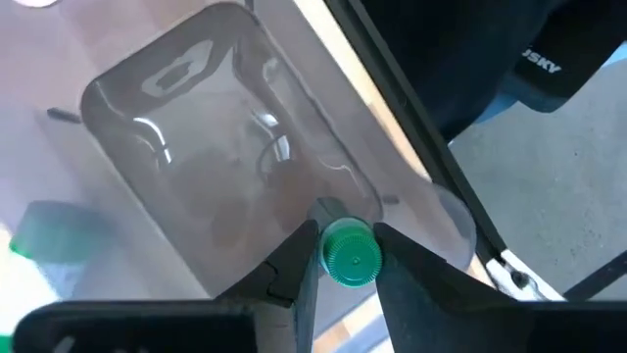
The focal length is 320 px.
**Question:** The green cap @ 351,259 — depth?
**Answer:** 8.9 centimetres

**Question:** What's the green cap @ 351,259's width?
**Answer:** 1.6 centimetres

